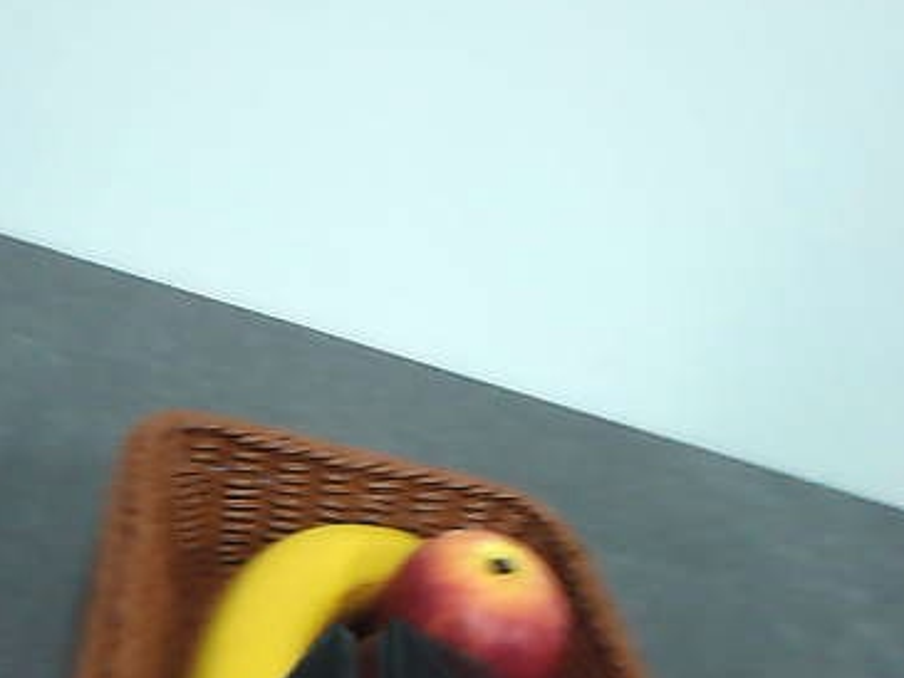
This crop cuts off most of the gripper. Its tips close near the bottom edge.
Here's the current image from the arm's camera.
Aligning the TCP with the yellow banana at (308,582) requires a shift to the left.
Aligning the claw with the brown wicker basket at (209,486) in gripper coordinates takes 6.5 centimetres to the left and 12.5 centimetres down.
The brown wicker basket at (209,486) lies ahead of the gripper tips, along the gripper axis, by 30.5 centimetres.
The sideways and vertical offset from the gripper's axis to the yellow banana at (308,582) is 2.2 centimetres to the left and 13.2 centimetres down.
